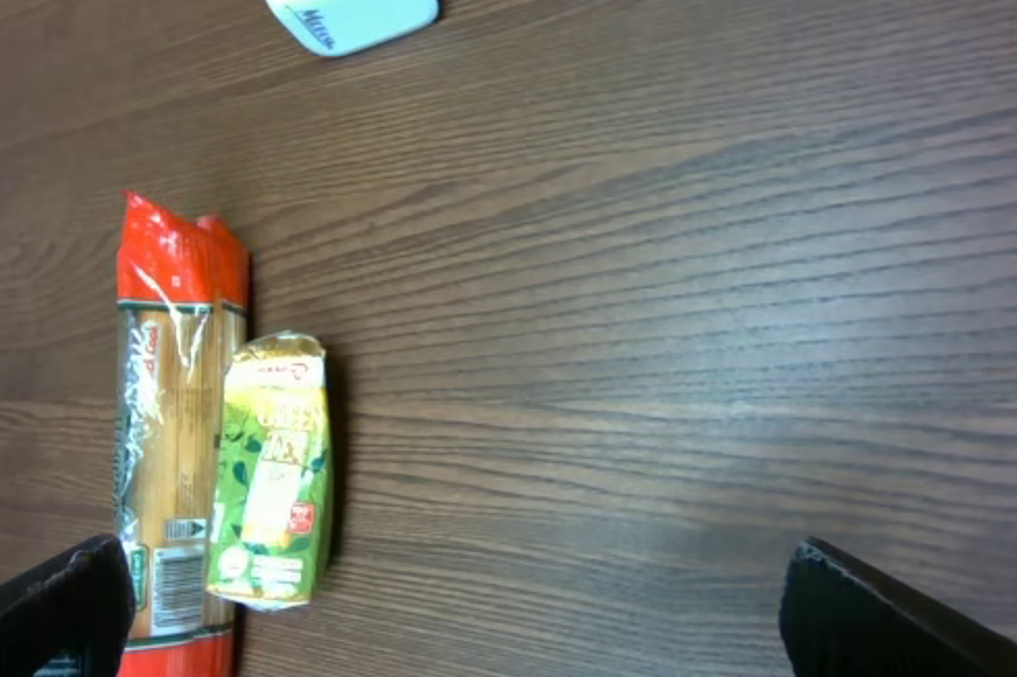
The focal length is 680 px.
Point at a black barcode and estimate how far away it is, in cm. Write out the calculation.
Pixel: (179, 565)
Edges: (177, 551), (177, 632)
Size in the image = 632 − 551 = 81 px
True size ≈ 4.1 cm
Distance from the camera = focal length × true size / size in the image = 680 × 4.1 / 81 = 34.4 cm
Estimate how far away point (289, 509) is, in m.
0.341
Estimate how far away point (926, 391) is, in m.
0.266
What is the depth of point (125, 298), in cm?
37.9
